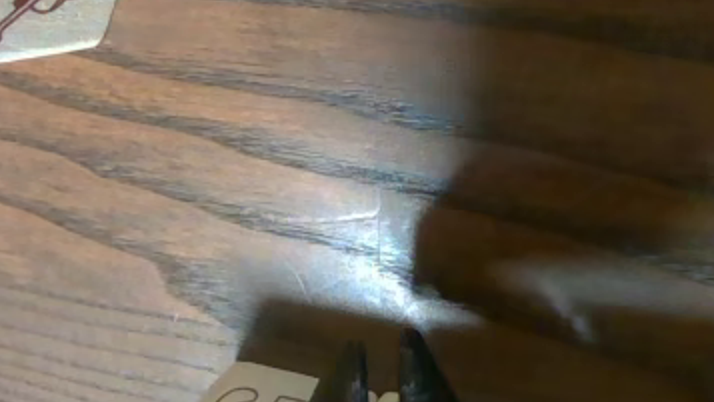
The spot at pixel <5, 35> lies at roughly 96 mm from the camera.
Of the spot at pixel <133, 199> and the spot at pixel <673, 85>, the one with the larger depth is the spot at pixel <133, 199>.
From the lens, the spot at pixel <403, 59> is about 100 mm away.
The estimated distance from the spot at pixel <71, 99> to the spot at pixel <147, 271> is 37 mm.
